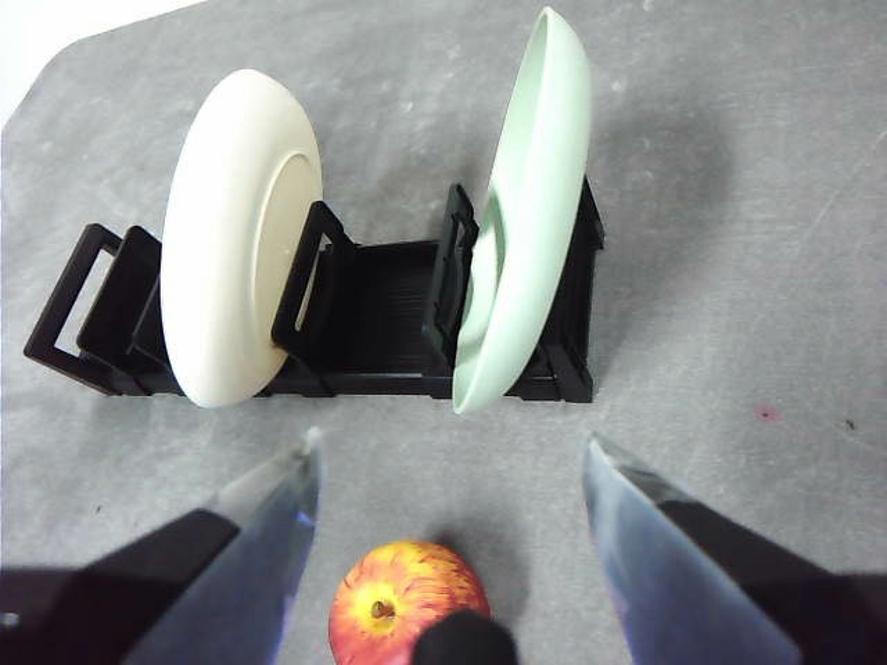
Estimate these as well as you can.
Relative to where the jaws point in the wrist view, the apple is 14.4 centimeters down.
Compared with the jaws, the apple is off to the left.
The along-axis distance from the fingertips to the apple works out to 9.9 centimeters.
